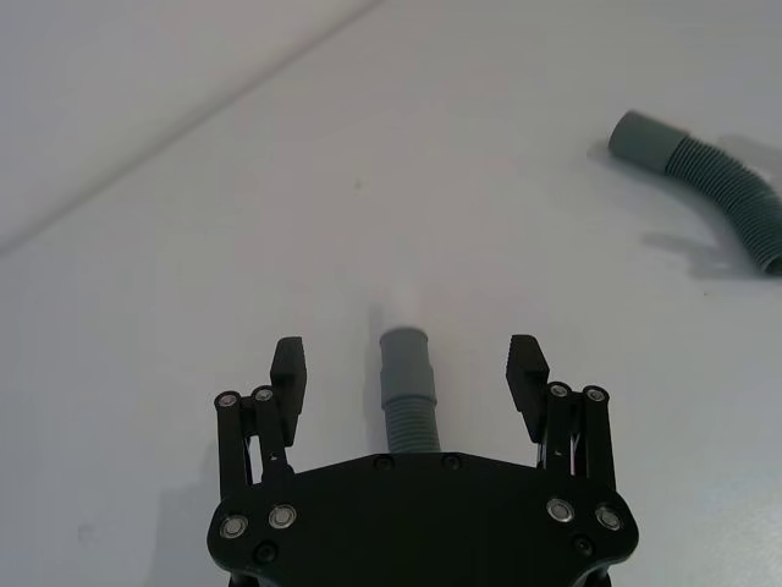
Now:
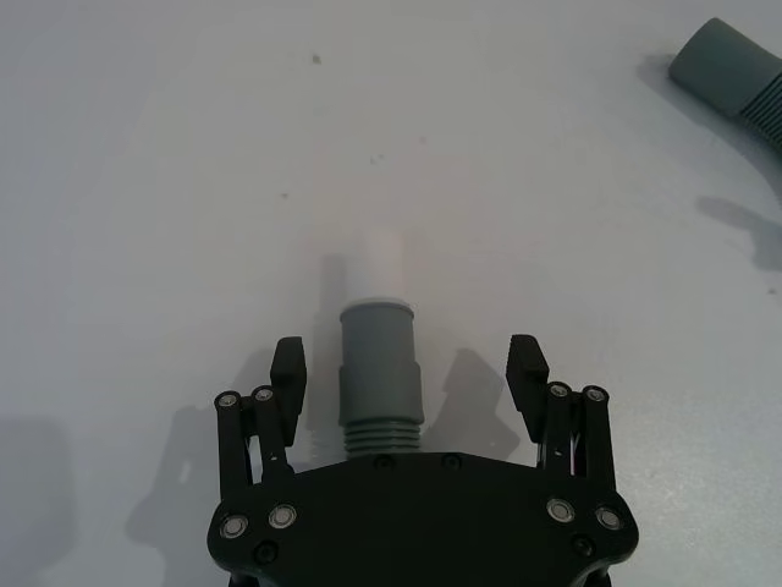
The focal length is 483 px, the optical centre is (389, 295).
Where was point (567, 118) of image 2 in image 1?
[538, 198]
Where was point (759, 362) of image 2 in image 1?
[703, 348]
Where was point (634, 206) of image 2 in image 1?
[593, 250]
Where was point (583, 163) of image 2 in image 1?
[552, 227]
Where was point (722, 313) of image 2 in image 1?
[670, 316]
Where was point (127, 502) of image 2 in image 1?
hidden
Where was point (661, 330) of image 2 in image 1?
[621, 335]
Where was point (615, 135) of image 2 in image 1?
[575, 203]
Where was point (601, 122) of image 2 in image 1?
[564, 196]
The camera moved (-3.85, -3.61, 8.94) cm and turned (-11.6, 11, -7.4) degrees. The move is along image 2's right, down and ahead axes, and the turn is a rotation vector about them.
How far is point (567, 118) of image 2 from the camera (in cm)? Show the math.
Match in image 1: (538, 198)
Lens distortion: small
With the camera's turn undone = (538, 198) rotated by (11.6, -11, 7.4) degrees = (464, 112)
Disparity in x = 464 - 567 = -103 px
Pixels from centre = 464 - 389 = 75 px
Depth = (focal length · move right - pixels from centre · move ahead) / disparity = (483 · (-3.85) - 75 · 8.94) / (-103) = (-1859.55 - 670.5) / (-103) = -2530.05 / (-103) = 24.6 cm
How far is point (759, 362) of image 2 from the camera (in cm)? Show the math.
Match in image 1: (703, 348)
Lens distortion: small
With the camera's turn undone = (703, 348) rotated by (11.6, -11, 7.4) degrees = (580, 280)
Disparity in x = 580 - 759 = -179 px
Pixels from centre = 580 - 389 = 191 px
Depth = (focal length · move right - pixels from centre · move ahead) / disparity = (483 · (-3.85) - 191 · 8.94) / (-179) = (-1859.55 - 1707.54) / (-179) = -3567.09 / (-179) = 19.9 cm
